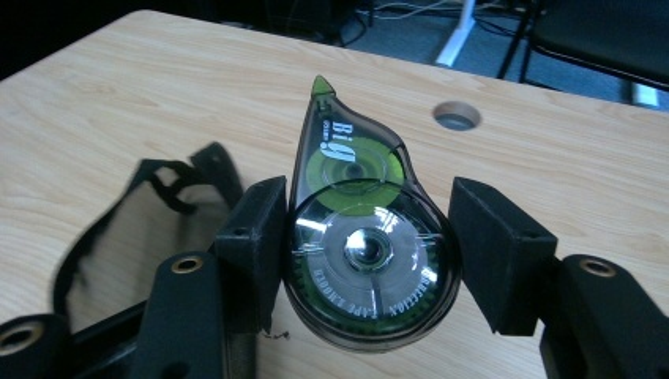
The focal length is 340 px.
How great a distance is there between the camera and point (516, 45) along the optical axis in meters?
0.886

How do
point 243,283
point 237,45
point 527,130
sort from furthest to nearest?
point 237,45 → point 527,130 → point 243,283

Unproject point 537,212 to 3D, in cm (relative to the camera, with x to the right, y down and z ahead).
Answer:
(16.6, 1.8, 27.7)

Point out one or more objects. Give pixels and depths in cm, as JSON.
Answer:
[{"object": "correction tape dispenser", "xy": [366, 253], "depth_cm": 7.9}, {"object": "pouch", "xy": [134, 220], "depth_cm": 27.8}]

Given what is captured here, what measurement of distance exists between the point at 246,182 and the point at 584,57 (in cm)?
82.0

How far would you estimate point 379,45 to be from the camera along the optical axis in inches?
65.06

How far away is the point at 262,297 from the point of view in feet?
0.247

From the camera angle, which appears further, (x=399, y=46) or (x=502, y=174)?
(x=399, y=46)

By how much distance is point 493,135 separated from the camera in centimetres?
33.8

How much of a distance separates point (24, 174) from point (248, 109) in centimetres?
22.4

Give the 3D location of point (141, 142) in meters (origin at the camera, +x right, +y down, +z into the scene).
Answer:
(-0.198, -0.049, 0.351)

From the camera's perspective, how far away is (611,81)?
1.317 metres

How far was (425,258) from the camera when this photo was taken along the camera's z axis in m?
0.079

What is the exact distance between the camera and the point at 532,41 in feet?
2.673

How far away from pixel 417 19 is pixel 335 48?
1585mm

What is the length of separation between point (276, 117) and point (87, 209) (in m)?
0.195

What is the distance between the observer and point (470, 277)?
88 millimetres

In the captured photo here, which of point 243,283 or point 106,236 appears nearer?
point 243,283
